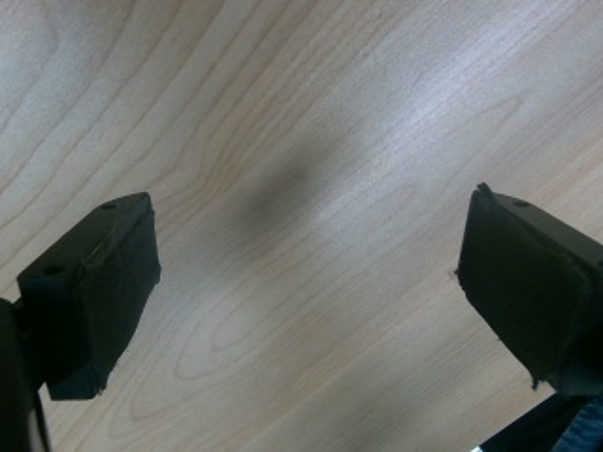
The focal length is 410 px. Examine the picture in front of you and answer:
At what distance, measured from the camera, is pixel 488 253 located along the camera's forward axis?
0.093 m

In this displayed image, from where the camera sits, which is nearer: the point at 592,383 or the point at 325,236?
the point at 592,383

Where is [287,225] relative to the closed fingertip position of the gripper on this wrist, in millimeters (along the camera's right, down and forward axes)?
(-10, -7, 42)

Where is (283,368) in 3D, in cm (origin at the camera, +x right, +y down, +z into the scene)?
(-0.8, 6.1, 17.5)

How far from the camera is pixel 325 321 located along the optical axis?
0.556ft

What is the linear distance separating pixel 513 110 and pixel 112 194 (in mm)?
149

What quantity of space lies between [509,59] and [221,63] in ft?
0.329

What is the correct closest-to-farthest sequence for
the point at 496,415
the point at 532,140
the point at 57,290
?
the point at 57,290 < the point at 532,140 < the point at 496,415

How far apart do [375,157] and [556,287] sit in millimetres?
87

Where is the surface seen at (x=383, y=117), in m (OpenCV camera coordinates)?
(0.029, -0.039, 0.147)

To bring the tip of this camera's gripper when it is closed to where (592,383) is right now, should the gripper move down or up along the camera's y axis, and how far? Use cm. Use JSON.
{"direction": "down", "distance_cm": 2.1}

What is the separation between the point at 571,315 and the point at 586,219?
121 mm

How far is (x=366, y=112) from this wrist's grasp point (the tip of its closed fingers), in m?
0.060

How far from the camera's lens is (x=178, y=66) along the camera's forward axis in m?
0.133

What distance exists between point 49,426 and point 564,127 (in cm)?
24.1

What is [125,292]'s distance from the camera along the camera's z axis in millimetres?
85

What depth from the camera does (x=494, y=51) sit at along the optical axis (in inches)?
5.68

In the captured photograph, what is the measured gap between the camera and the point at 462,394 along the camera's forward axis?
0.622ft

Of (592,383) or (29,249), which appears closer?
(592,383)

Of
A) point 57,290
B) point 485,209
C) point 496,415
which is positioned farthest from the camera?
point 496,415

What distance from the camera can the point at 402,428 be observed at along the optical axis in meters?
0.192

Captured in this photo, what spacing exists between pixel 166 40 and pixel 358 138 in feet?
0.239

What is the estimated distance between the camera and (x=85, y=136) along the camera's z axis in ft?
0.448

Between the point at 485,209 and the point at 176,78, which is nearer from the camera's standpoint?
the point at 485,209

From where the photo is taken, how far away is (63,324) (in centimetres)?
6.8

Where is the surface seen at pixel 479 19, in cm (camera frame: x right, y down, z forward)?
(6.0, -7.0, 14.0)

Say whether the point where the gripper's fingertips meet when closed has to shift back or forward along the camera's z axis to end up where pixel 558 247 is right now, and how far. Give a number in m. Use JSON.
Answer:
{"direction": "back", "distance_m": 0.038}
